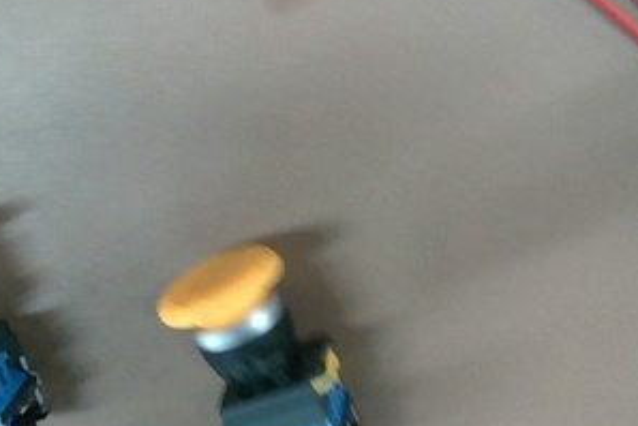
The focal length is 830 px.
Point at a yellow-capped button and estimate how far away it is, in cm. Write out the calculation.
Pixel: (228, 285)
Edges: (166, 324), (281, 258)
Apparent size = sqrt((281 - 166)**2 + (324 - 258)**2) = 133 px
Real size ~ 3.9 cm
Depth = focal length * real size / apparent size = 830 * 3.9 / 133 = 24.3 cm
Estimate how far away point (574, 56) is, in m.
0.23
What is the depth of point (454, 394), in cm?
27.5
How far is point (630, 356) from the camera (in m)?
0.26
